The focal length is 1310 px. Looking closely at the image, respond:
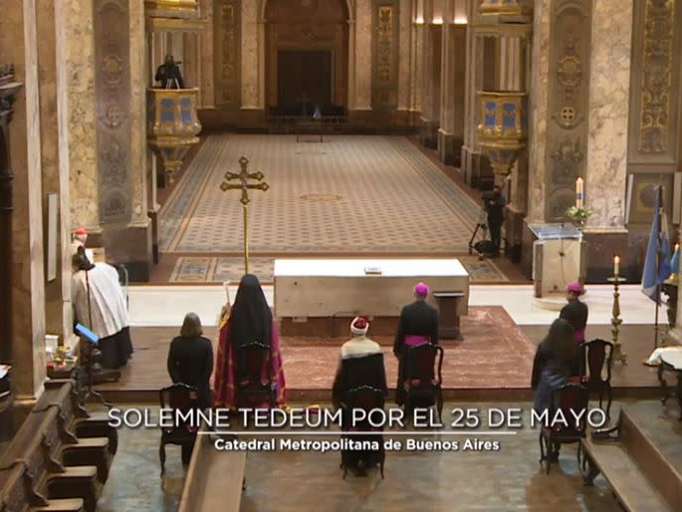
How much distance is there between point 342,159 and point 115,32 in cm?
1357

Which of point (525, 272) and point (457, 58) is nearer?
point (525, 272)

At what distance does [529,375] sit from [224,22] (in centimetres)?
2453

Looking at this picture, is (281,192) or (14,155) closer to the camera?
(14,155)

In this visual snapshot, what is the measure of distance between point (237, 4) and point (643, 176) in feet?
67.1

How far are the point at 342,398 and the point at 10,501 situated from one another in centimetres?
289

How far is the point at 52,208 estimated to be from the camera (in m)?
11.0

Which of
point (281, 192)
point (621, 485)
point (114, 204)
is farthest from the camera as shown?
point (281, 192)

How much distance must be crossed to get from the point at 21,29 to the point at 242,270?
7.55m

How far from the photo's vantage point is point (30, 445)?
832 cm

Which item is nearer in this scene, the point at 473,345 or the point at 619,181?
the point at 473,345

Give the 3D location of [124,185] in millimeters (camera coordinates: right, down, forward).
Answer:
(-2617, -850, 15884)

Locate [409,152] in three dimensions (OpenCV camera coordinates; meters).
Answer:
(1.58, -2.37, 30.10)

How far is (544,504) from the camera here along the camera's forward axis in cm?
921

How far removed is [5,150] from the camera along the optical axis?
9406 millimetres

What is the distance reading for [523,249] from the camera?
17.0m

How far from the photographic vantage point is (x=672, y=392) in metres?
11.7

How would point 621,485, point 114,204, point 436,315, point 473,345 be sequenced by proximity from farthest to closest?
point 114,204 > point 473,345 > point 436,315 > point 621,485

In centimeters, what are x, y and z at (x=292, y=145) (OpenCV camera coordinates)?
(-117, -264, 3145)

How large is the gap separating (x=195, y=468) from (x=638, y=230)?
9.31 metres

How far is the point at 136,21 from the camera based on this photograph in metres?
15.9

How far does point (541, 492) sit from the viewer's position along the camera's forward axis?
9.45 metres

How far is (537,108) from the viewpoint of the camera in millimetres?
16281
